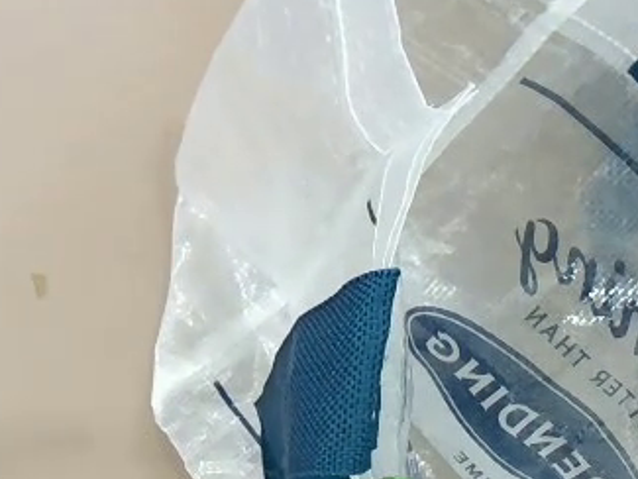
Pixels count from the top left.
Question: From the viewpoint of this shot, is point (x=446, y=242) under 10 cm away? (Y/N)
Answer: N

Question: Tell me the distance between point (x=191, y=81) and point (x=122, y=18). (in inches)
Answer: My estimate is 2.3 in.

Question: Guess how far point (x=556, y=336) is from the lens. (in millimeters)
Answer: Point (x=556, y=336) sits about 205 mm away.

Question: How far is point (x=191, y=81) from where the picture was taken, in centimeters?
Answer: About 39.1 cm.

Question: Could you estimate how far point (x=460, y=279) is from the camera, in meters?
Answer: I'd say 0.213 m.

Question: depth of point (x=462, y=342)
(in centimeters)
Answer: Its depth is about 21.6 cm.

